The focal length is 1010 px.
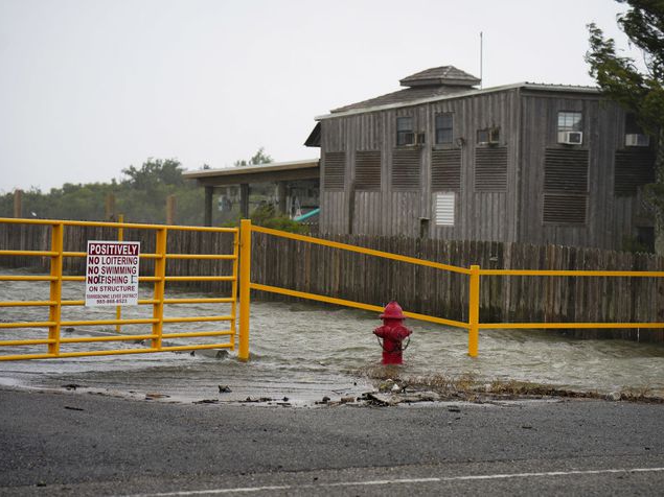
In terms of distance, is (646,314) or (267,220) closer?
(646,314)

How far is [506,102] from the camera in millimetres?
33545

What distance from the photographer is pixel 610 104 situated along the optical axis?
1341 inches

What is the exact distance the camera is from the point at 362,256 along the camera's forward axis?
2512cm

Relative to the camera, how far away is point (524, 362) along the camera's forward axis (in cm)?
1660

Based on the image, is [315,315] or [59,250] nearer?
[59,250]

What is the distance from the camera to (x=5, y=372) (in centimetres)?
1265

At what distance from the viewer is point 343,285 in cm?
2558

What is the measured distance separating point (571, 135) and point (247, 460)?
89.1ft

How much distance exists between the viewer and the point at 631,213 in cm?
3500

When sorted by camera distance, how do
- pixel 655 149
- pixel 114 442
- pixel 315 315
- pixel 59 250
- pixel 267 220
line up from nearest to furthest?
1. pixel 114 442
2. pixel 59 250
3. pixel 315 315
4. pixel 655 149
5. pixel 267 220

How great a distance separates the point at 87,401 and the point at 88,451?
2419 millimetres

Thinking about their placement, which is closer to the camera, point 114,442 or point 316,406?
point 114,442

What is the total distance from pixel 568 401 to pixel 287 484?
5.77 metres

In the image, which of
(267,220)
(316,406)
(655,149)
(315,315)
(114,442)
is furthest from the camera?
(267,220)

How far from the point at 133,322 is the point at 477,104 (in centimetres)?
2326

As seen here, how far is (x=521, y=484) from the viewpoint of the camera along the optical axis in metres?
7.41

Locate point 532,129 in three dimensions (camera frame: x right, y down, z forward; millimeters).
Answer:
(6613, -3909, 33292)

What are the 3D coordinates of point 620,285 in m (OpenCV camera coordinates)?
(5.76, 0.74, 20.17)

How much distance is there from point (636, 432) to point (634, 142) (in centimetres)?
2566

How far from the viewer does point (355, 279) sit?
25295 millimetres

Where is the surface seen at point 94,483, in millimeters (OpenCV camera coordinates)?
(-1625, 1615, 6931)

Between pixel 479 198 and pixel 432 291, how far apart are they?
486 inches
